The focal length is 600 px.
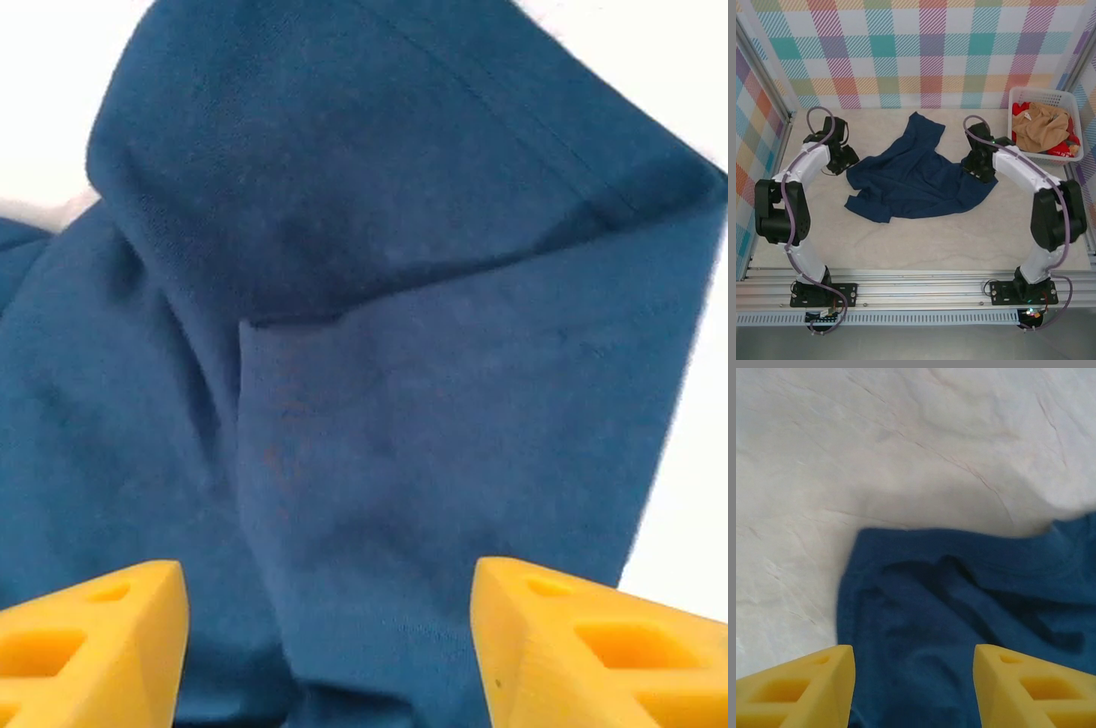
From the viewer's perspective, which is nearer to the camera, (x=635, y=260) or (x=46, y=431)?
(x=635, y=260)

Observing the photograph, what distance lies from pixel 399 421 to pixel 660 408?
6.6 centimetres

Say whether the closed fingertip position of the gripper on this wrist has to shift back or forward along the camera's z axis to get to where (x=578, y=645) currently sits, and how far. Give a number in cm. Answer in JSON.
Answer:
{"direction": "back", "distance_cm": 2.7}

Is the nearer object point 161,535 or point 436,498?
point 436,498

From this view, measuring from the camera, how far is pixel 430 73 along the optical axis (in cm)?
15.5

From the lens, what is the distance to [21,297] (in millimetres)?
170

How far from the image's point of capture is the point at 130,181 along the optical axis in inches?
6.21

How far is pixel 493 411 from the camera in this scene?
16.6 cm

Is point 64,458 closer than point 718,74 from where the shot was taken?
No

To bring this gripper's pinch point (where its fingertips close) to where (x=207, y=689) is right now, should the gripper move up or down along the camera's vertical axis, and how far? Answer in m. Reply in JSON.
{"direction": "down", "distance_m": 0.078}

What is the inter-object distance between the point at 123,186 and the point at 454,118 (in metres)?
0.090

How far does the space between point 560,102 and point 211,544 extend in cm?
16.1

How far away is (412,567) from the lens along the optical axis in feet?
0.521

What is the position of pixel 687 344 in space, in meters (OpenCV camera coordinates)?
(0.079, -0.005, 0.152)

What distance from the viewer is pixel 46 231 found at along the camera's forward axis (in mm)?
181

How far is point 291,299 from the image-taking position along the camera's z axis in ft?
0.552

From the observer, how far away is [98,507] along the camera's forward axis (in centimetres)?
18.3

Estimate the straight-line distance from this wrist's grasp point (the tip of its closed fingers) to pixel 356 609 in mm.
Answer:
71

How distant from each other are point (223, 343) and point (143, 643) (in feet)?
0.329

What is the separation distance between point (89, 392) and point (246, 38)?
0.358 ft

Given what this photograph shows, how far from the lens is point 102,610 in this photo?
7.1 centimetres

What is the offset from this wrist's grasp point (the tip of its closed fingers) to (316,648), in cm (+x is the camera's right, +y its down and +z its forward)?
(-0.8, 4.4, 7.2)

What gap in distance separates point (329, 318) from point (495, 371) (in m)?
0.047

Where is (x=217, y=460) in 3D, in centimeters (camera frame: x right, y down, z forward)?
(-4.4, 2.9, 17.4)

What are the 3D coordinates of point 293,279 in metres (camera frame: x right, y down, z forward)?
(-0.020, -0.024, 0.168)
